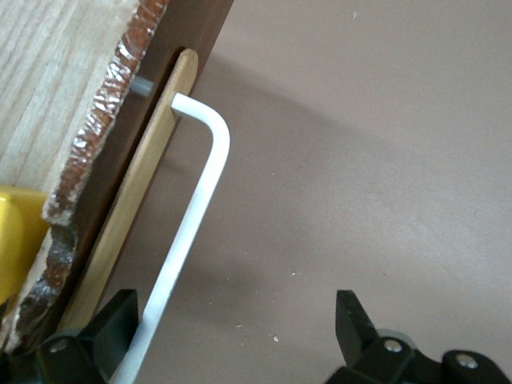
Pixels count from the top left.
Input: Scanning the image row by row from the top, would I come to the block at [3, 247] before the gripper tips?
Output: yes
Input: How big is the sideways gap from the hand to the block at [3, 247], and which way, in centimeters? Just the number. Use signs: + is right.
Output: -8.2
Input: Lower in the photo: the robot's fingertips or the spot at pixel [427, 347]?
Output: the spot at pixel [427, 347]
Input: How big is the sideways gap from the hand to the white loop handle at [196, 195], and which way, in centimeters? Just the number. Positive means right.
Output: -1.4
